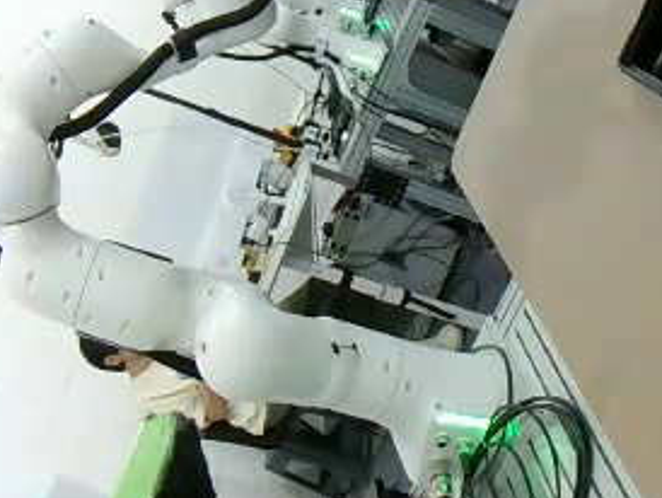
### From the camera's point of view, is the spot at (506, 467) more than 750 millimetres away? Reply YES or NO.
YES

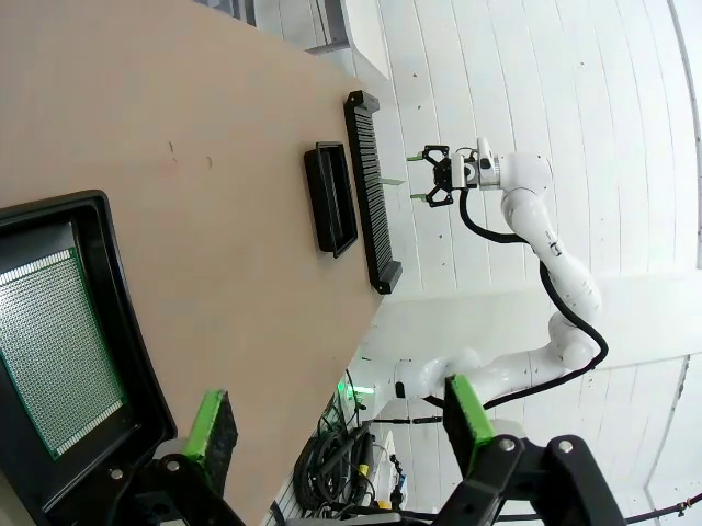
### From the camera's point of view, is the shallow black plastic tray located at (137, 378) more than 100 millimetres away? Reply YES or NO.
YES

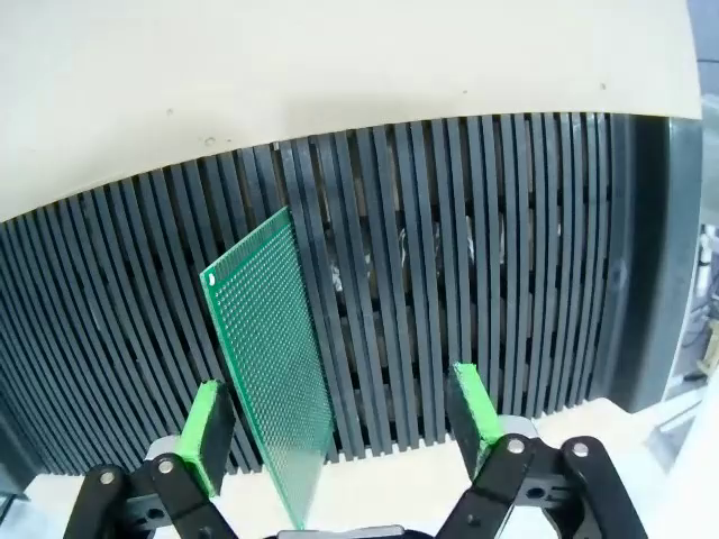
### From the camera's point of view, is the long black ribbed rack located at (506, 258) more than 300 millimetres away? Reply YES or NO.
NO

